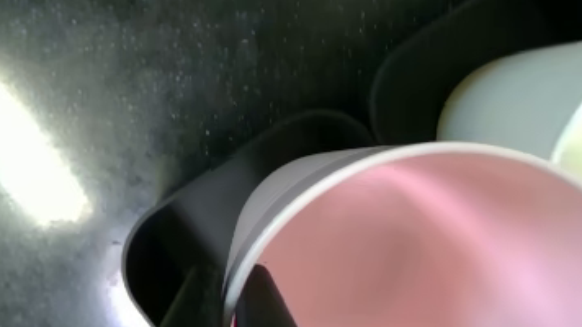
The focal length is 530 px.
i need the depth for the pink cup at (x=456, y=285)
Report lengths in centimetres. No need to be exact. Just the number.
16

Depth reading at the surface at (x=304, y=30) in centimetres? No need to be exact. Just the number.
20

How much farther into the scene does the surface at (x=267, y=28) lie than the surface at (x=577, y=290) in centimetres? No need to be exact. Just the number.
6

